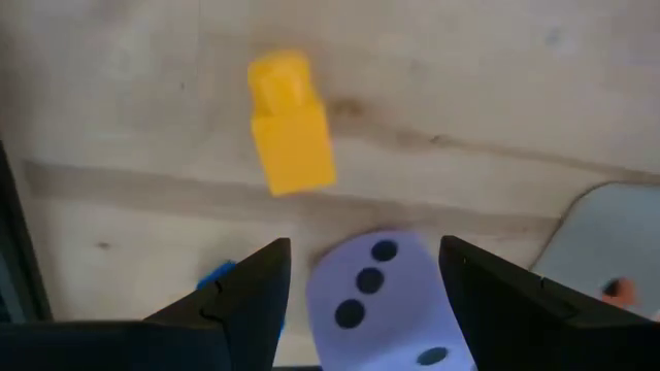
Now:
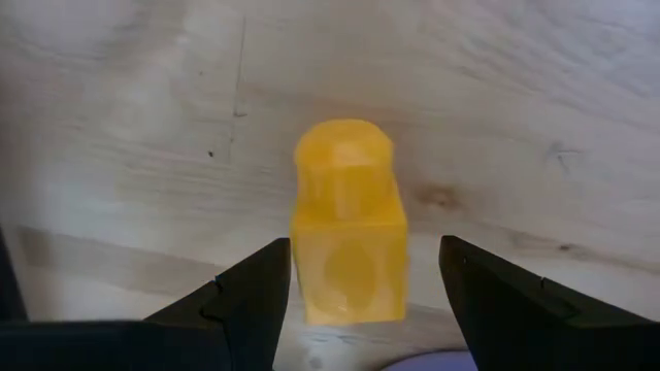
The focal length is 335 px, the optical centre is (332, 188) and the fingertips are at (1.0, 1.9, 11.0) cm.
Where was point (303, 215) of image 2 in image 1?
[259, 115]
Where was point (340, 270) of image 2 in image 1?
[287, 150]
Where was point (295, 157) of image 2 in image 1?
[248, 79]
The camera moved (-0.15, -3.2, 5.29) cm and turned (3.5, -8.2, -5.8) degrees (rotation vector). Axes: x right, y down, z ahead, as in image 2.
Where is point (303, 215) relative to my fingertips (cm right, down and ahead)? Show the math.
Match in image 1: (259, 115)
Lens distortion: small
Corrected for the turn = (259, 115) rotated by (-3.5, 8.2, 5.8) degrees = (315, 133)
Parallax in y = 133 - 215 = -82 px
Pixels from centre = 133 - 188 = -55 px
Depth = (focal length * move down - pixels from centre * move ahead) / parallax = (335 * (-3.2) - (-55) * 5.29) / (-82) = (-1072 - (-290.95)) / (-82) = -781.05 / (-82) = 9.5 cm
Right of the camera = (x - centre x) * depth / focal length = (303 - 332) * 9.5 / 335 = -0.8 cm
Down from the camera = (y - centre y) * depth / focal length = (215 - 188) * 9.5 / 335 = 0.8 cm
Offset = (right, down, depth) - fingertips = (-0.8, 0.8, 9.5) - (1.0, 1.9, 11.0) = (-1.8, -1.1, -1.5) cm
Would the fingertips close on that exact spot? maybe
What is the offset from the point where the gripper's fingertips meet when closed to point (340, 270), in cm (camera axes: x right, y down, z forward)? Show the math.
Match in image 1: (287, 150)
Lens distortion: small
Corrected for the turn = (287, 150) rotated by (-3.5, 8.2, 5.8) degrees = (338, 169)
Parallax in y = 169 - 270 = -101 px
Pixels from centre = 169 - 188 = -19 px
Depth = (focal length * move down - pixels from centre * move ahead) / parallax = (335 * (-3.2) - (-19) * 5.29) / (-101) = (-1072 - (-100.51)) / (-101) = -971.49 / (-101) = 9.6 cm
Right of the camera = (x - centre x) * depth / focal length = (340 - 332) * 9.6 / 335 = 0.2 cm
Down from the camera = (y - centre y) * depth / focal length = (270 - 188) * 9.6 / 335 = 2.3 cm
Offset = (right, down, depth) - fingertips = (0.2, 2.3, 9.6) - (1.0, 1.9, 11.0) = (-0.8, 0.4, -1.4) cm
Would the fingertips close on that exact spot? yes
